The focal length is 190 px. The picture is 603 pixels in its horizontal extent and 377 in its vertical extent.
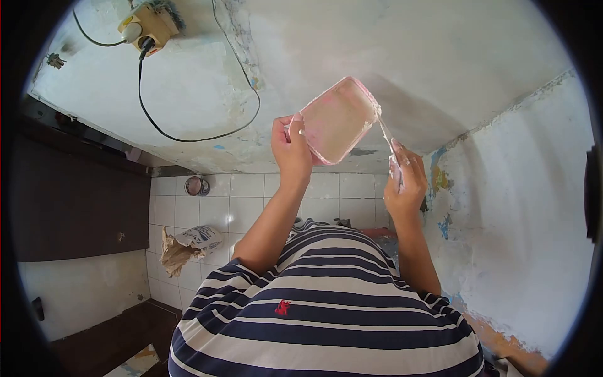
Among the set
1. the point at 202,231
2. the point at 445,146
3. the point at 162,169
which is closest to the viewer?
the point at 445,146

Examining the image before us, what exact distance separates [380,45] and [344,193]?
1240 mm

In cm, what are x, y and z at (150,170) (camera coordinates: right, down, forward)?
(-162.9, -25.2, 154.3)

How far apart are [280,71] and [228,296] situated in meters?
0.470

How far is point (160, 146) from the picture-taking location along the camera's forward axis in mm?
790

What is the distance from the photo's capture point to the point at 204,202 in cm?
151.1

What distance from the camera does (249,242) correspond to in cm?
35.4

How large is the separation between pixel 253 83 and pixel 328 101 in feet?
0.649

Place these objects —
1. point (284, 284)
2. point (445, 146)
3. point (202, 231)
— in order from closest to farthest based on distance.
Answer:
point (284, 284), point (445, 146), point (202, 231)

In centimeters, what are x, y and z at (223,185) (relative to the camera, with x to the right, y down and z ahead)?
(-68.8, -7.4, 153.2)

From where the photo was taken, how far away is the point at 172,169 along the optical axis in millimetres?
1556

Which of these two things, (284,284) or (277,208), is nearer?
(284,284)

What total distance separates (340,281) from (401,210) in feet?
0.526

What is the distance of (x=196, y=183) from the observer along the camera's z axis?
1.421 meters

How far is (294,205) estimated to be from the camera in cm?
34.7

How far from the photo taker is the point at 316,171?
4.893ft

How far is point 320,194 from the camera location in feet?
5.006

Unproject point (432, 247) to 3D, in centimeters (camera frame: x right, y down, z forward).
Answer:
(69.8, 28.7, 86.4)

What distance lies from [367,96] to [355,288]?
35.6cm

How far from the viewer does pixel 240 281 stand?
299 mm

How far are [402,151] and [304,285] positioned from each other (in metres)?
0.256

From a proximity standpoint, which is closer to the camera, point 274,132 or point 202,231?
point 274,132
